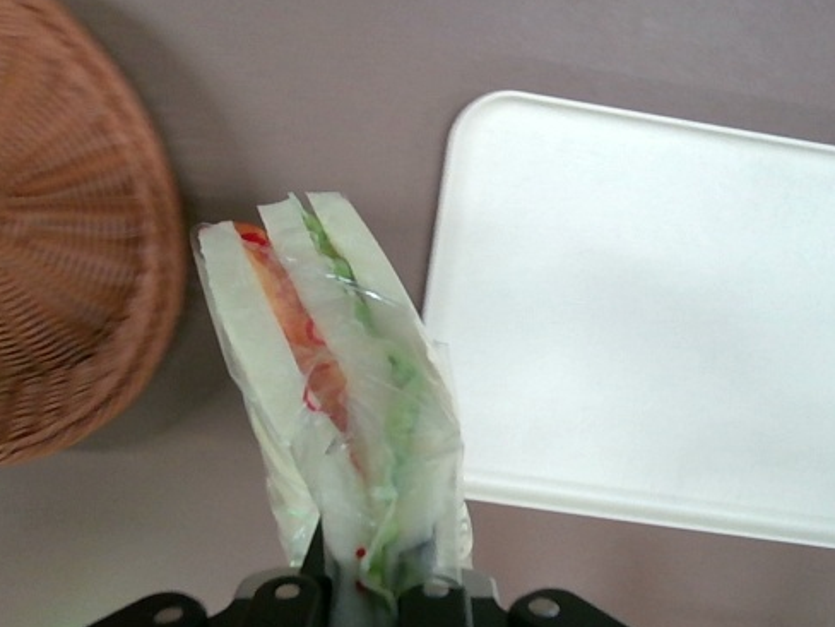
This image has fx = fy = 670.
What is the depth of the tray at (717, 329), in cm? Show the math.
Actual size ≈ 27.0 cm
Edge pixels: (684, 527), (744, 132)
Size in the image = √((744 − 684)² + (527 − 132)²) = 400 px
Depth = focal length × actual size / size in the image = 670 × 27.0 / 400 = 45.2 cm
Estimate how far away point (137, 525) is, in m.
0.48
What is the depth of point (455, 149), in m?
0.39
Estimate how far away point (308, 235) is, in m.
0.20
